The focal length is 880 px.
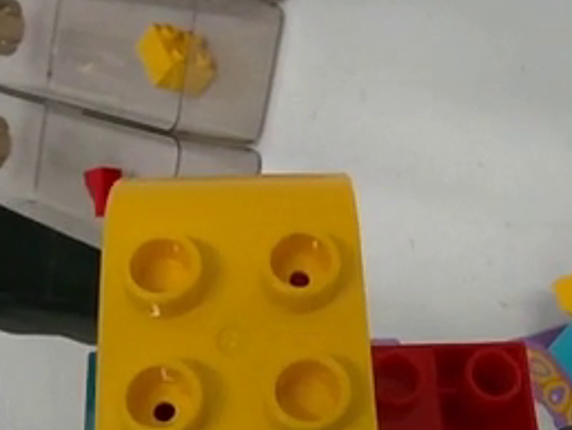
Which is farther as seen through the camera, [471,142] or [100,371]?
[471,142]

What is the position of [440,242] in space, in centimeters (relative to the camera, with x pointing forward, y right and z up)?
(41.1, 7.2, -1.3)

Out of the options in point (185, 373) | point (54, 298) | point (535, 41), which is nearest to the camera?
point (185, 373)

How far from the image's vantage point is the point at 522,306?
1.245 feet

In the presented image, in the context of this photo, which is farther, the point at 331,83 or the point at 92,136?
the point at 92,136

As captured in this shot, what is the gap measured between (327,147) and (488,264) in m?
0.114

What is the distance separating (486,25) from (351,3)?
0.081 meters

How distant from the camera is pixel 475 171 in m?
0.400

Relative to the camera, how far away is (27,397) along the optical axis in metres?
0.653

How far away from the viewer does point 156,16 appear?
0.562m

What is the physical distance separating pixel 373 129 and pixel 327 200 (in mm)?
334

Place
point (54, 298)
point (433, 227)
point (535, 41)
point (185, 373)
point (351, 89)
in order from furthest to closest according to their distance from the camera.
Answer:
1. point (351, 89)
2. point (433, 227)
3. point (535, 41)
4. point (54, 298)
5. point (185, 373)

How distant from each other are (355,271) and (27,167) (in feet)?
1.866

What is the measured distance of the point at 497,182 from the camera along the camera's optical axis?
1.289 feet

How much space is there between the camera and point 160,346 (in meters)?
0.105

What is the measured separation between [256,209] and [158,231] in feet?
0.041

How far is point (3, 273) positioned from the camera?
0.155m

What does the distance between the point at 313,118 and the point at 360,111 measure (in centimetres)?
3.1

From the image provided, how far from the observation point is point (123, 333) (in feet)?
0.349

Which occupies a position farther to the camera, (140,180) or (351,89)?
(351,89)

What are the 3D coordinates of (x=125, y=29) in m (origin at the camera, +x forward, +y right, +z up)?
(0.583, -0.102, 0.116)

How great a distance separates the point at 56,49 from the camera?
636mm

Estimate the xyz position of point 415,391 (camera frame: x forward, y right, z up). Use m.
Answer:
(0.126, 0.019, -0.026)
